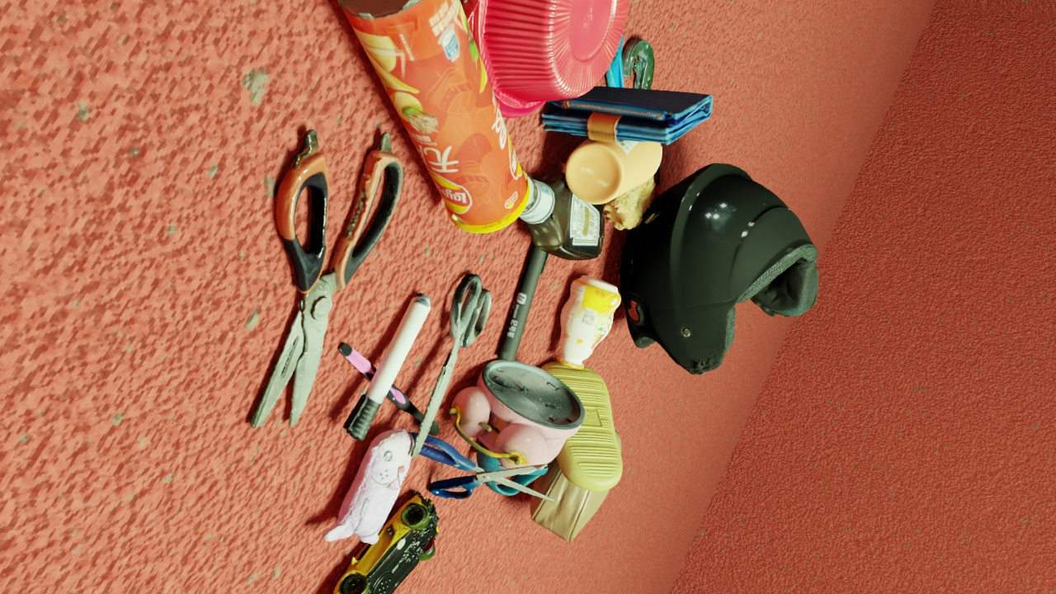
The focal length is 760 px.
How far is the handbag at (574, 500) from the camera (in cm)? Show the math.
Opposite edges: (537, 485), (592, 517)
Physical span across the line of sight ≈ 8.5 cm
Apparent span = √((592 − 537)² + (517 − 485)²) = 64 px
Distance = focal length × physical span ÷ apparent span = 760 × 8.5 ÷ 64 = 100.9 cm
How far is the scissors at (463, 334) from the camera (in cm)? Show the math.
Opposite edges: (468, 274), (419, 453)
Physical span across the line of sight ≈ 17.2 cm
Apparent span = √((468 − 419)² + (453 − 274)²) = 186 px
Distance = focal length × physical span ÷ apparent span = 760 × 17.2 ÷ 186 = 70.3 cm
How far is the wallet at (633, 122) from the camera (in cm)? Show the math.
Opposite edges: (546, 105), (707, 119)
Physical span across the line of sight ≈ 15.2 cm
Apparent span = √((707 − 546)² + (119 − 105)²) = 162 px
Distance = focal length × physical span ÷ apparent span = 760 × 15.2 ÷ 162 = 71.3 cm
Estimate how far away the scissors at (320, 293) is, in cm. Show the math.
Opposite edges: (386, 132), (251, 425)
Physical span across the line of sight ≈ 22.3 cm
Apparent span = √((386 − 251)² + (425 − 132)²) = 323 px
Distance = focal length × physical span ÷ apparent span = 760 × 22.3 ÷ 323 = 52.5 cm
